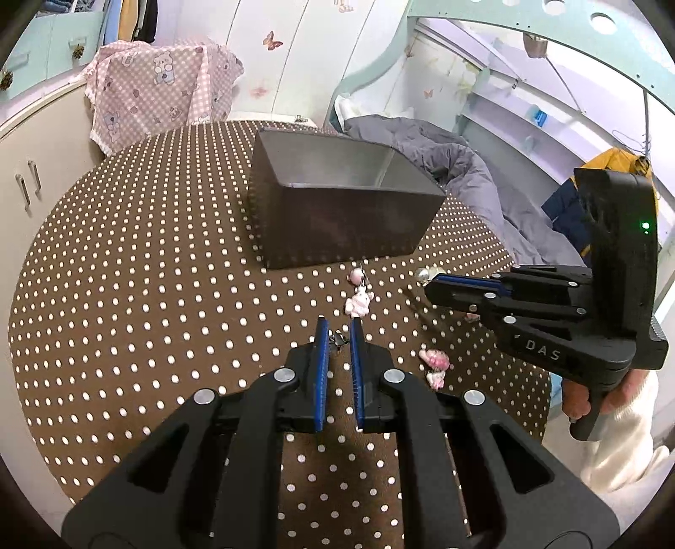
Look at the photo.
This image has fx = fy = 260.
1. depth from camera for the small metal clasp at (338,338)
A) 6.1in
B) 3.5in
A
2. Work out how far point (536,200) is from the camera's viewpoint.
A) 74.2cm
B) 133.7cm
B
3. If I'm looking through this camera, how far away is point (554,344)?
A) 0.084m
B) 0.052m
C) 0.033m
A
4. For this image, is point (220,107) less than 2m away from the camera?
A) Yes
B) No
A
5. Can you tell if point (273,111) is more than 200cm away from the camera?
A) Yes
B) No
B
